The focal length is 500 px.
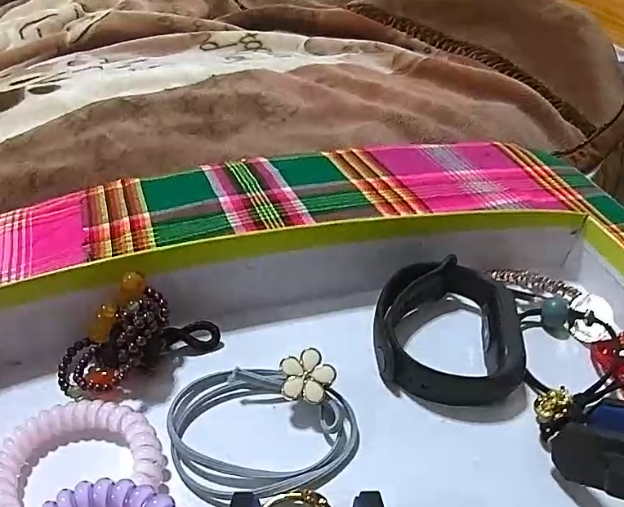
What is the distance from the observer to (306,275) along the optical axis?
19.0cm

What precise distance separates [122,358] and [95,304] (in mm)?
24

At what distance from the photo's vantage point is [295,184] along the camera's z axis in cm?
27.9

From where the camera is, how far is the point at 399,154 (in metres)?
0.330

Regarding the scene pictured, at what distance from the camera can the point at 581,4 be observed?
1.015 metres

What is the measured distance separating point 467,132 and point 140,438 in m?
0.504

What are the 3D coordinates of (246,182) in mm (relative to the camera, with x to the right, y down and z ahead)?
(-36, -40, 275)

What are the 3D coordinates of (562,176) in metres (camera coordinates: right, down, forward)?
(0.189, -0.068, 0.351)

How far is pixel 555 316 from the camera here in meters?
0.196

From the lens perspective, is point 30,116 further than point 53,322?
Yes

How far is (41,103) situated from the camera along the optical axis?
1.727 feet

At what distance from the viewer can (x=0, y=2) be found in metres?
1.598

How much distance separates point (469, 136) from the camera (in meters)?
0.537

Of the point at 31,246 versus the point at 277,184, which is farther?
the point at 277,184

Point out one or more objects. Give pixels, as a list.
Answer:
- dark bead bracelet (122,345)
- grey flower hair tie (265,435)

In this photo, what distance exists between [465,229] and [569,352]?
0.069 m

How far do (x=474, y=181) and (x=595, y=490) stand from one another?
217 millimetres

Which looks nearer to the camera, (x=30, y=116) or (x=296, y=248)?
(x=296, y=248)
